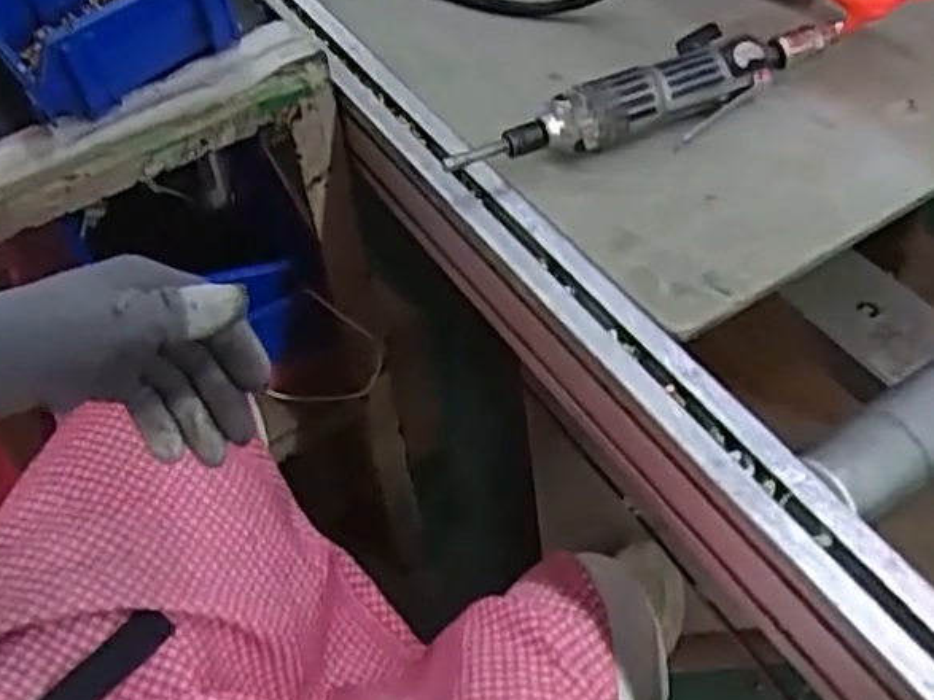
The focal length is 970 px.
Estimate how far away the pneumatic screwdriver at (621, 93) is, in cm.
61.5
